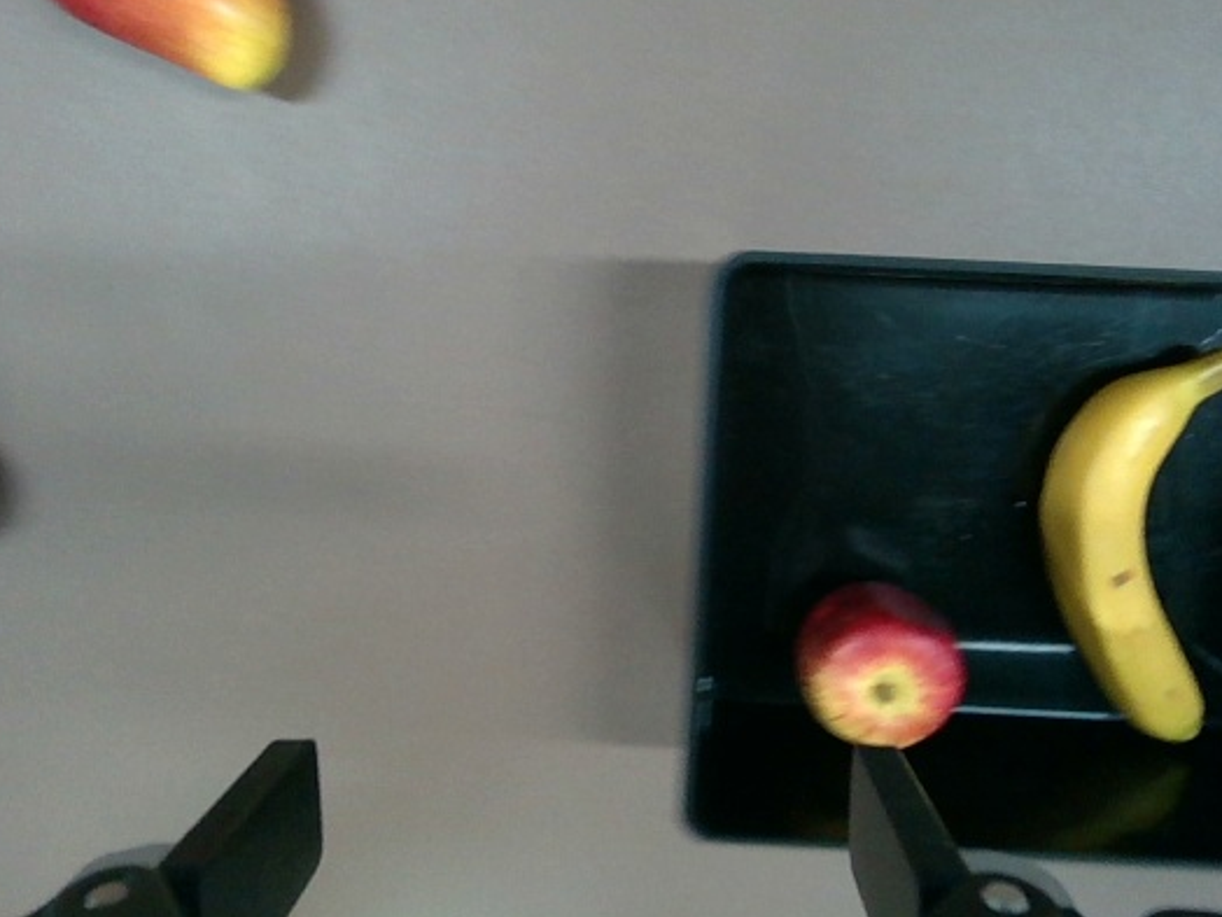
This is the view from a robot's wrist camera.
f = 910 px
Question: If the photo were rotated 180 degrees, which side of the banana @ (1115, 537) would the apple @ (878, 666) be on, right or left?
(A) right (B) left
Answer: (A)

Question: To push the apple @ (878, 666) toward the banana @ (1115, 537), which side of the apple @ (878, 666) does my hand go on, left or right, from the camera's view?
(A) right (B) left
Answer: (B)

